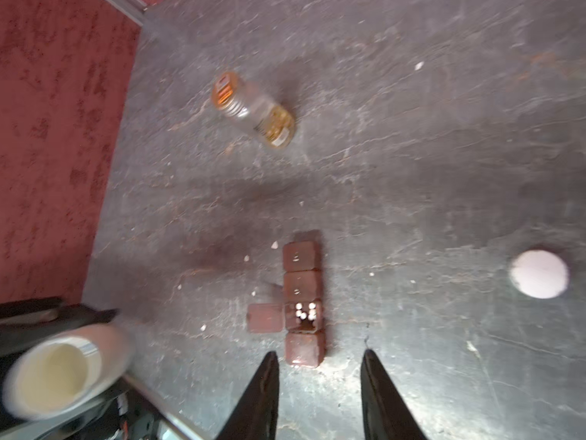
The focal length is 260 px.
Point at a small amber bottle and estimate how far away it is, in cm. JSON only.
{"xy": [241, 100], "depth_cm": 26.4}
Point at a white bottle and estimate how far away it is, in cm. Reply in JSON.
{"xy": [77, 363], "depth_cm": 10.7}
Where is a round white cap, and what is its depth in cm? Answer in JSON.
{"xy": [540, 274], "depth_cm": 18.4}
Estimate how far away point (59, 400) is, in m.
0.101
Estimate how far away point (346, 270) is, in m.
0.271
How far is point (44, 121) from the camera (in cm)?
54.4
